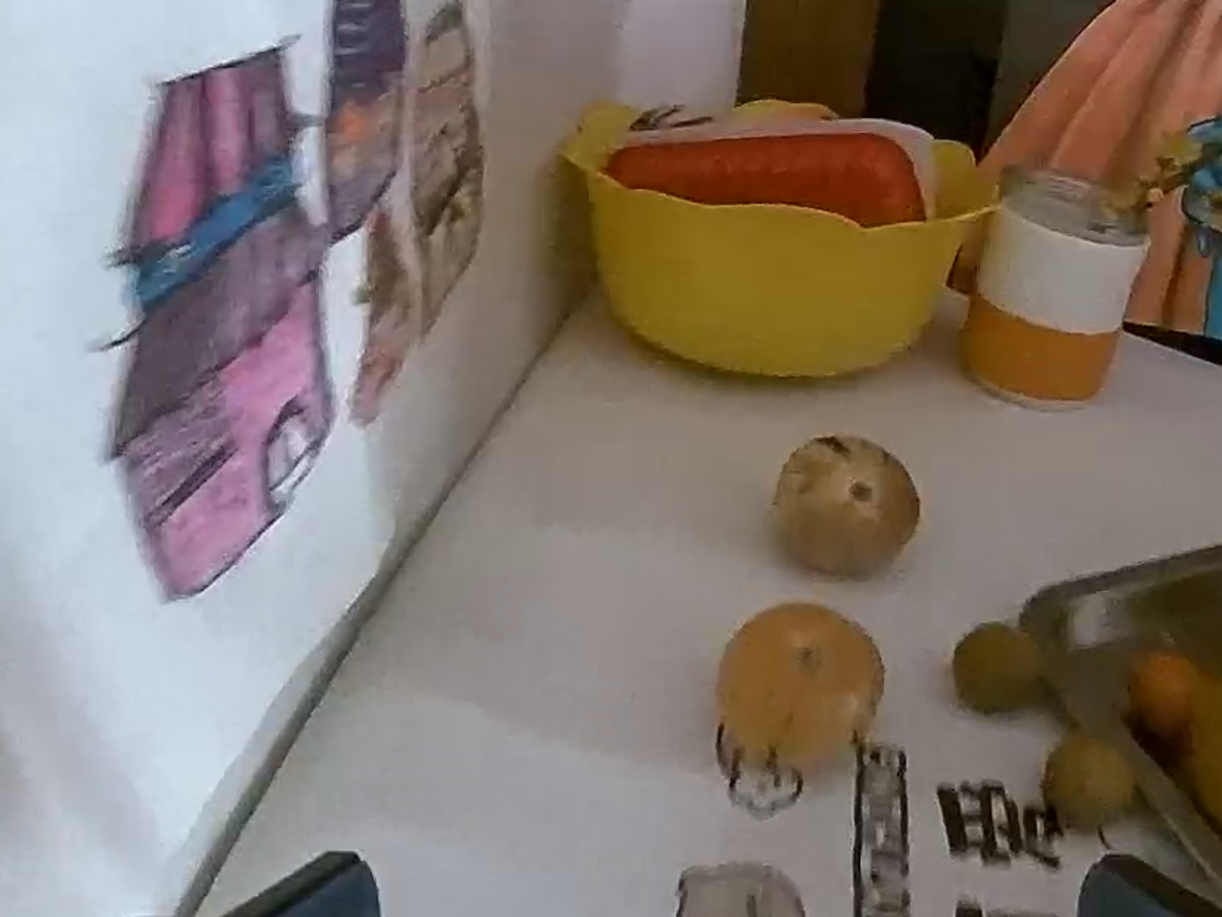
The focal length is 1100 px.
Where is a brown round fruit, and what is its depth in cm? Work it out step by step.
Location: (846, 502)
Opposite edges: (775, 489), (917, 524)
Apparent span = sqrt((917 - 775)^2 + (524 - 489)^2) = 146 px
True span: about 5.1 cm
Depth = focal length * true span / apparent span = 1100 * 5.1 / 146 = 38.4 cm
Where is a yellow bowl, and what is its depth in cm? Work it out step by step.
Location: (738, 290)
Opposite edges: (594, 229), (947, 268)
Apparent span = sqrt((947 - 594)^2 + (268 - 229)^2) = 355 px
True span: about 16.0 cm
Depth = focal length * true span / apparent span = 1100 * 16.0 / 355 = 49.6 cm
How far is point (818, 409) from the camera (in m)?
0.498
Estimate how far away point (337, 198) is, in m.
0.235
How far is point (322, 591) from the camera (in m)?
0.271
